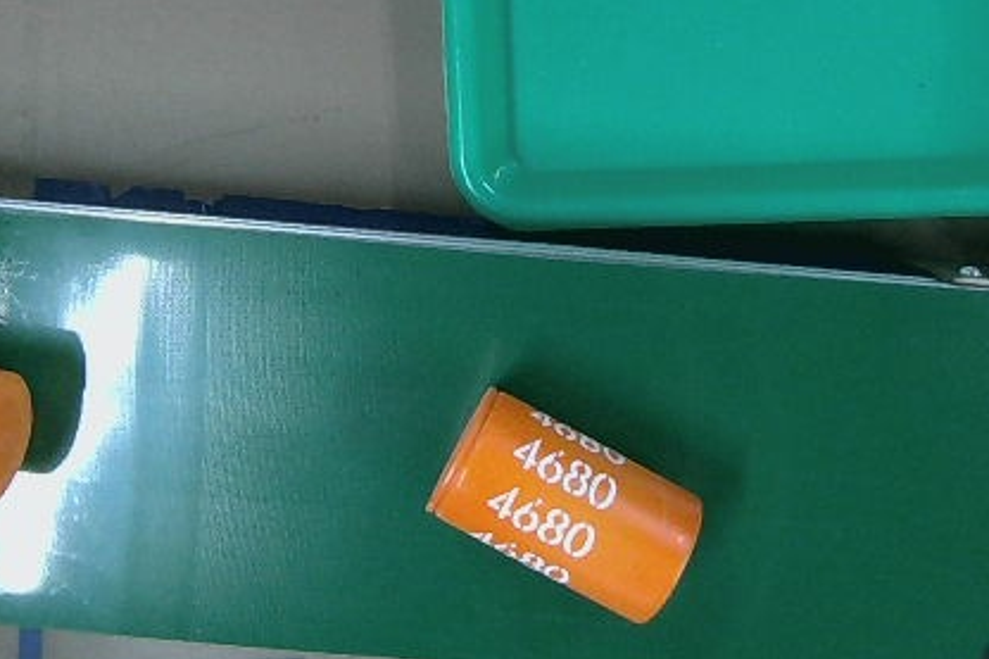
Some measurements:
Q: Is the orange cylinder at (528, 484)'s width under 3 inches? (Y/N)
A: Y.
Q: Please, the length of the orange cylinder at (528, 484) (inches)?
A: 3.3 inches.
